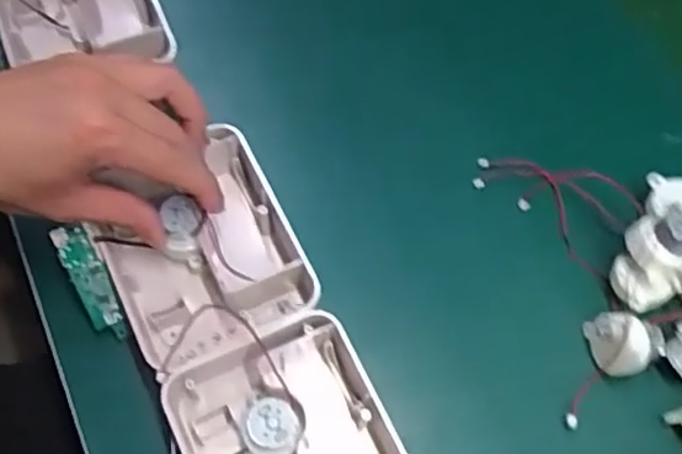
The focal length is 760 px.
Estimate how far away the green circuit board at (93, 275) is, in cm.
42.8
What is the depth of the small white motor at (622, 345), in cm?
41.4
